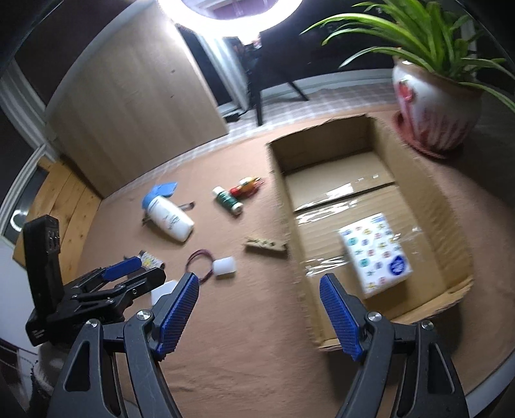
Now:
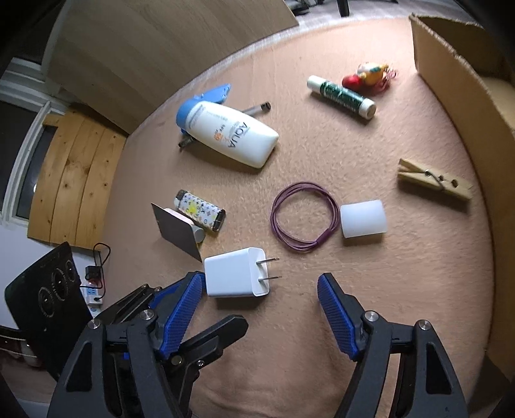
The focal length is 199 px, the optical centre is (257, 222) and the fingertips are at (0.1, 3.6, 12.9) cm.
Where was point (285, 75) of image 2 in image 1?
[207, 181]
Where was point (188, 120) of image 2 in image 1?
[149, 207]
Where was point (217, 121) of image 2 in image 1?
[164, 212]
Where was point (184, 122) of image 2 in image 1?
[146, 208]
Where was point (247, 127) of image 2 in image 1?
[178, 218]
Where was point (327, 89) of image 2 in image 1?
[220, 197]
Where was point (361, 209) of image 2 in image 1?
[223, 261]
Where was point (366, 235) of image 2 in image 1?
[225, 274]
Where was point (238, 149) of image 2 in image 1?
[173, 230]
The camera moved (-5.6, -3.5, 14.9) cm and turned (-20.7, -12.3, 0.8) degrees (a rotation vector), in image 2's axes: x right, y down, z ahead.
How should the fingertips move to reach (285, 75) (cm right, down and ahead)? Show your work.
Match in image 1: (207, 181)
Lens distortion: too large to triangulate
Estimated depth ≈ 18.3 cm
Right of the camera ≈ 3.2 cm
Down from the camera ≈ -17.1 cm
Offset = (right, down, depth) - fingertips = (3.2, -17.1, 18.3) - (0.1, 3.6, 12.9) = (3.1, -20.7, 5.4) cm
Between the fingers? no
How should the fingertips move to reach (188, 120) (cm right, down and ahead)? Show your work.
Match in image 1: (149, 207)
Lens distortion: too large to triangulate
Estimated depth ≈ 19.7 cm
Right of the camera ≈ -7.9 cm
Down from the camera ≈ -11.7 cm
Offset = (right, down, depth) - fingertips = (-7.9, -11.7, 19.7) - (0.1, 3.6, 12.9) = (-8.0, -15.3, 6.8) cm
Between the fingers? no
